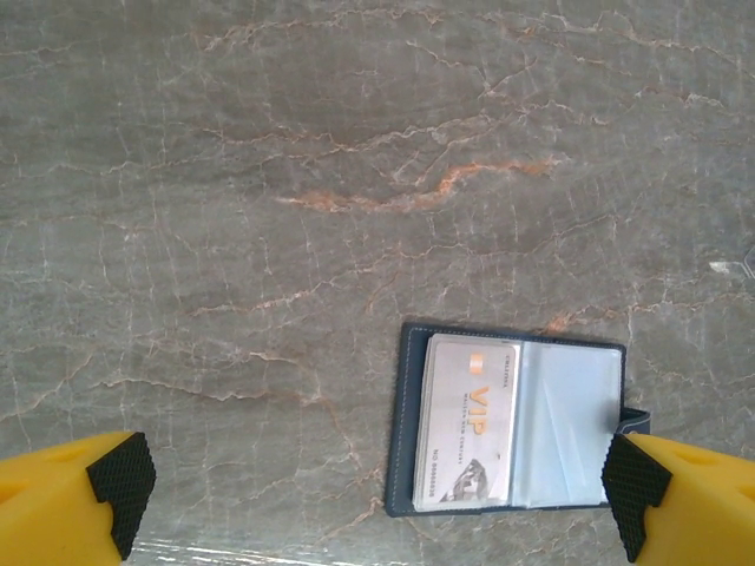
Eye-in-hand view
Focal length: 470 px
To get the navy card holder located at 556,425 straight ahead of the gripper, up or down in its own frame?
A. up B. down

B.

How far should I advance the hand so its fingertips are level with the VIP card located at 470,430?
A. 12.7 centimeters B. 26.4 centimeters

A.

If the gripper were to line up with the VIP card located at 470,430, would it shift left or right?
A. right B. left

A.

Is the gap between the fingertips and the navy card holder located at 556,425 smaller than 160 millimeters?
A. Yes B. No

B.

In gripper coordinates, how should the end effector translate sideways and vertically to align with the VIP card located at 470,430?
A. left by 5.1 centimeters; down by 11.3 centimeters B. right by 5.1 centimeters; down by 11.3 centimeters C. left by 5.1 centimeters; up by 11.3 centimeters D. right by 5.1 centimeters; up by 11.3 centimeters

B.

